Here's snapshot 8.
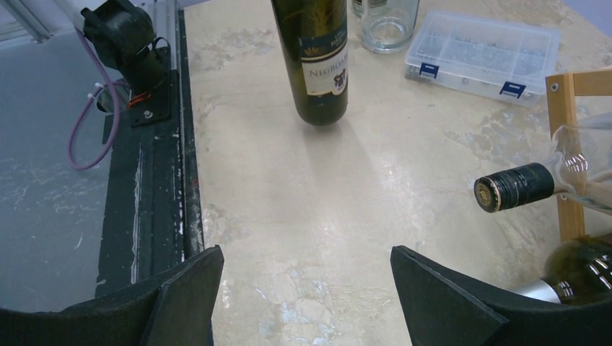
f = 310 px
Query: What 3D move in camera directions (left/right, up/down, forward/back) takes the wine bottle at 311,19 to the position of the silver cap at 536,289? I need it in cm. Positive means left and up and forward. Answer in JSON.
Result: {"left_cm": -18.3, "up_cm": -24.4, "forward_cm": -5.0}
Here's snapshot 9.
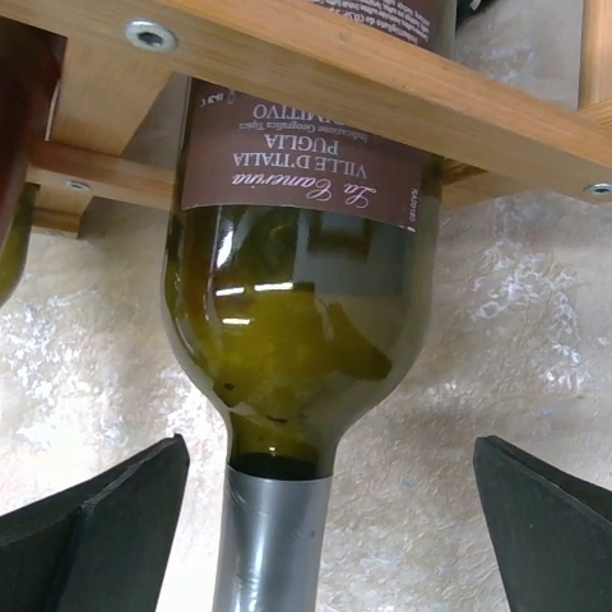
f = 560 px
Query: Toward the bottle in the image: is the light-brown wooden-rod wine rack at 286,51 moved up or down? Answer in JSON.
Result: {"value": "down"}
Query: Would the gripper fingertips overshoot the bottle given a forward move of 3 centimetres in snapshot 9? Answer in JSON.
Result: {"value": true}
